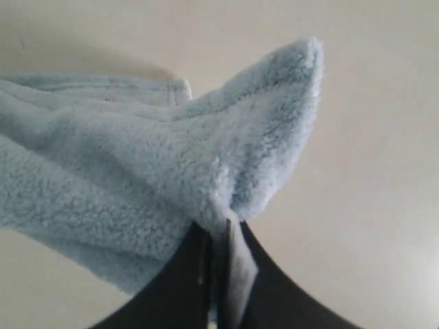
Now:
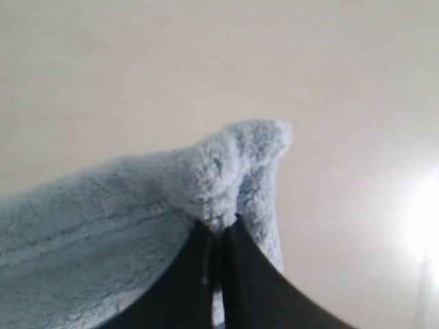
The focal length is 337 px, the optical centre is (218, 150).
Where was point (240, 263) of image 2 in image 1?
on the gripper
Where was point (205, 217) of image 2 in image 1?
moved
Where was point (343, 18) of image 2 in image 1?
out of view
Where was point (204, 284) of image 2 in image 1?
on the gripper
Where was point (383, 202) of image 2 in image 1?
out of view
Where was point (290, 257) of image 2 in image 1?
[344, 214]
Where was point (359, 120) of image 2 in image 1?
out of view
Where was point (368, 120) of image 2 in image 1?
out of view
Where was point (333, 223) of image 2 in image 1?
[389, 204]
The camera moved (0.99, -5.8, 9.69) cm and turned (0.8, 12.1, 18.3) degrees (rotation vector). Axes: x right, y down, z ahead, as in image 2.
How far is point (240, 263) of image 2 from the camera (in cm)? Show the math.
In image 1: it moves with the camera, so can't triangulate
Depth ≈ 8.4 cm
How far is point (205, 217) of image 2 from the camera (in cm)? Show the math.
In image 1: it moved, so can't triangulate
Depth ≈ 11.0 cm
